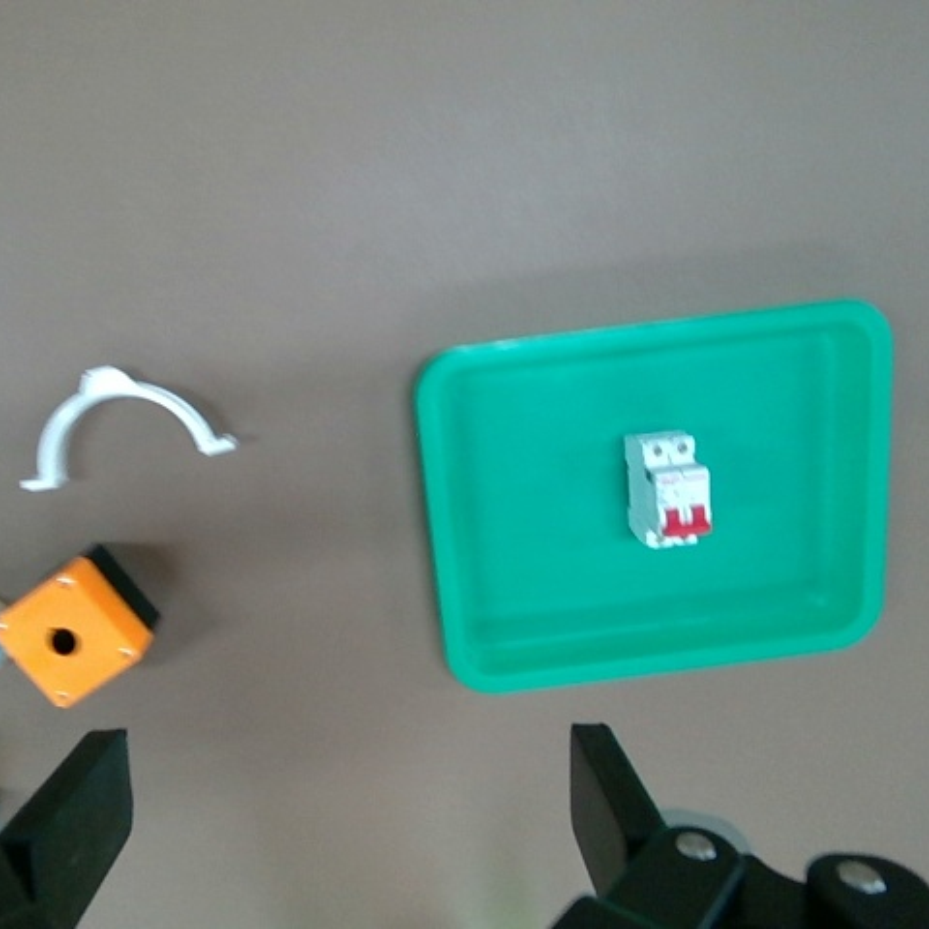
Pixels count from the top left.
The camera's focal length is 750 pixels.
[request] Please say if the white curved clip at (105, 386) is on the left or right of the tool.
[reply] left
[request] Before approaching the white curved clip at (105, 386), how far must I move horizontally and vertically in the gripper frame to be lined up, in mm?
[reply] left 191, up 75
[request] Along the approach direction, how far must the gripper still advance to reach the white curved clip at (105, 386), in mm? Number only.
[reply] 370
